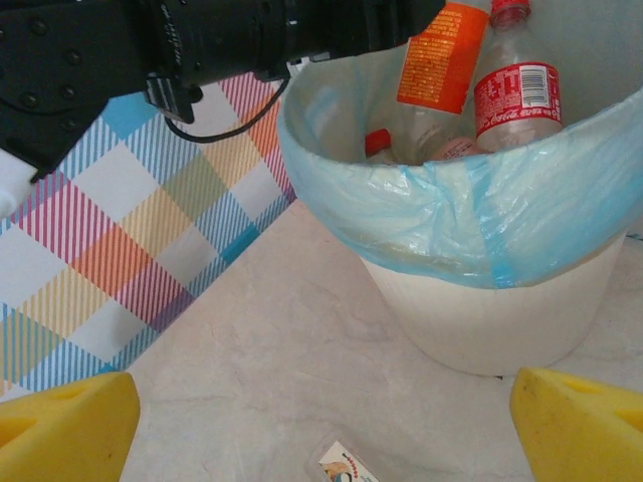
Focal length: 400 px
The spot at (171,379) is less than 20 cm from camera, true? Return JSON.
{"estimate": false}
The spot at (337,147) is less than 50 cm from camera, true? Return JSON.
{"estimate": true}
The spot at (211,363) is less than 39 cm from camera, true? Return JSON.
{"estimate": false}
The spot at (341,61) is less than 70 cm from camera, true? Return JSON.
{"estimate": true}
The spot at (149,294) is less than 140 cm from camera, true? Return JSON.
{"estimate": true}
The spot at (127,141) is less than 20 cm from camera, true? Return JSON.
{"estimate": false}
